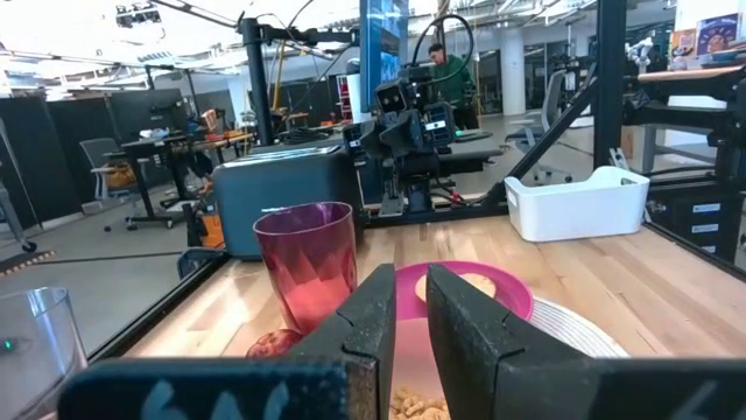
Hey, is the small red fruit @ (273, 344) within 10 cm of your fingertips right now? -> No.
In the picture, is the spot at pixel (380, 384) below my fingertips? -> Yes.
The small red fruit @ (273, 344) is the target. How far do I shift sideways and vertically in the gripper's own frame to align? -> Left 9.7 cm, then down 15.6 cm.
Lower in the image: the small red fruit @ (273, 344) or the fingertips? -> The small red fruit @ (273, 344).
